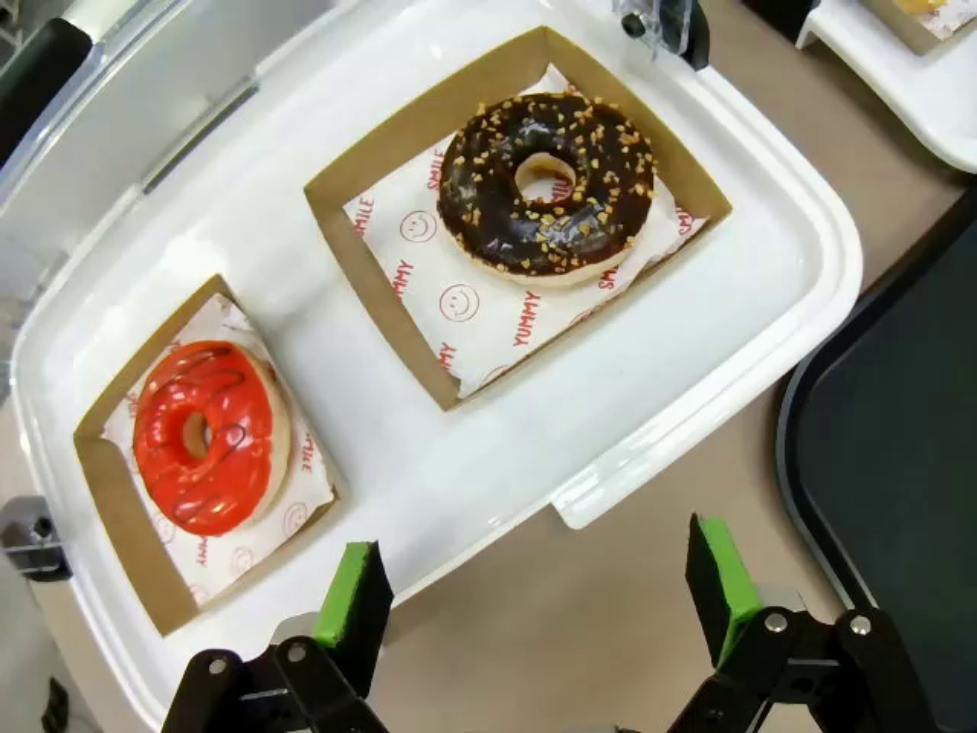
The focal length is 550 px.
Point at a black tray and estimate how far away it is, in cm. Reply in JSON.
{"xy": [877, 426], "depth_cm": 20.7}
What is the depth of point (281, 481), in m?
0.239
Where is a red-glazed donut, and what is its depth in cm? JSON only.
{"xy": [219, 484], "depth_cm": 22.8}
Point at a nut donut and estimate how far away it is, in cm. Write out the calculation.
Location: (535, 240)
Edge pixels: (440, 189), (652, 189)
Span in pixels = 652 - 440 = 212 px
True span ≈ 8.9 cm
Distance = focal length * true span / span in pixels = 550 * 8.9 / 212 = 23.1 cm
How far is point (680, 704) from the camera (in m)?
0.210
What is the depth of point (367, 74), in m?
0.285
